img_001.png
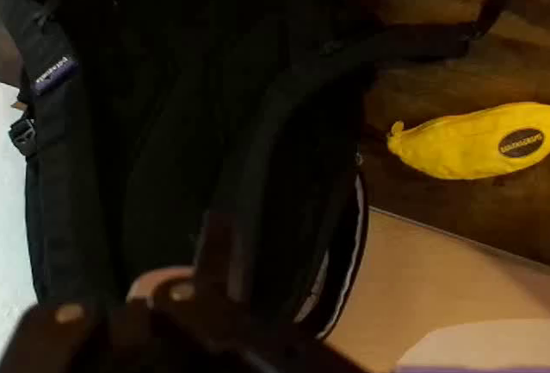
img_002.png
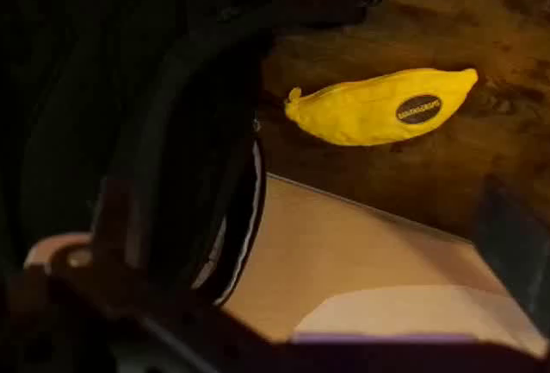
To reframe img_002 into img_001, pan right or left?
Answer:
Left.
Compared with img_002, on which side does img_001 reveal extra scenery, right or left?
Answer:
Left.
